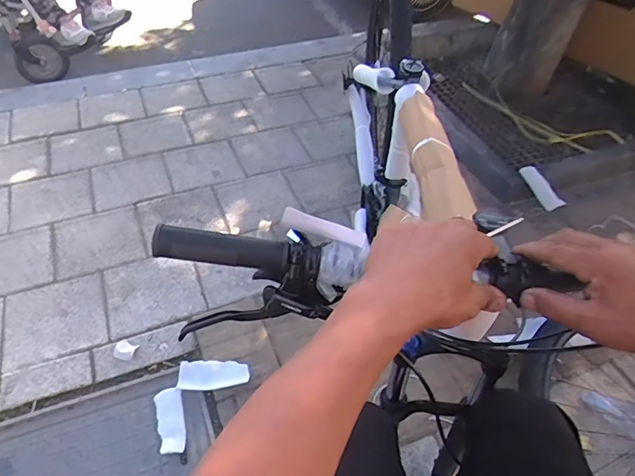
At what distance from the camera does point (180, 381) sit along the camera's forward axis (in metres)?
1.159

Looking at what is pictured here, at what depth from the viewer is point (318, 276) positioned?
1.535ft

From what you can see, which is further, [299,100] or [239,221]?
[299,100]

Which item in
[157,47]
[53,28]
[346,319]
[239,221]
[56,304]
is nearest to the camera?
[346,319]

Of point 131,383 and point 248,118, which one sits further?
point 248,118

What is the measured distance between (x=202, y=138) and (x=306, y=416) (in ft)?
5.303

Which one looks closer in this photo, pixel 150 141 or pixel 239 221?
pixel 239 221

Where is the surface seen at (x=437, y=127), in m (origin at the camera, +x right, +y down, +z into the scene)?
(0.211, -0.195, 0.863)

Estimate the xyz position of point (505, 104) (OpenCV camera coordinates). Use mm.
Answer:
(757, -536, 1970)

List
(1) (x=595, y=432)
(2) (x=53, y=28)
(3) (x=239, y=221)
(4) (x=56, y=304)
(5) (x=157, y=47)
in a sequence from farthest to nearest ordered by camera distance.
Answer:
1. (5) (x=157, y=47)
2. (2) (x=53, y=28)
3. (3) (x=239, y=221)
4. (4) (x=56, y=304)
5. (1) (x=595, y=432)

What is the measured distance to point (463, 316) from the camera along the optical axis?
41.6 centimetres

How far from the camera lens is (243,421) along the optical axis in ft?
1.100

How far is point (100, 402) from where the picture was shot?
44.19 inches

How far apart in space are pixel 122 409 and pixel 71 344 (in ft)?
0.774

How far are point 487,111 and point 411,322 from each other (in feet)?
5.779

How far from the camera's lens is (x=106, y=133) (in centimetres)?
183.5

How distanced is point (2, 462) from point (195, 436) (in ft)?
1.305

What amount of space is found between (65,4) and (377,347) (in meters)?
2.624

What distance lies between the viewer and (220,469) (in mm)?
316

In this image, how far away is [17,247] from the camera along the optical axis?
1.444m

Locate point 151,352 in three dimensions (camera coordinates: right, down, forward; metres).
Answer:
(-0.410, 0.283, 1.212)

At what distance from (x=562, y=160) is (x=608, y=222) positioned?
312 mm

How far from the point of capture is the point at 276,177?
165.4cm
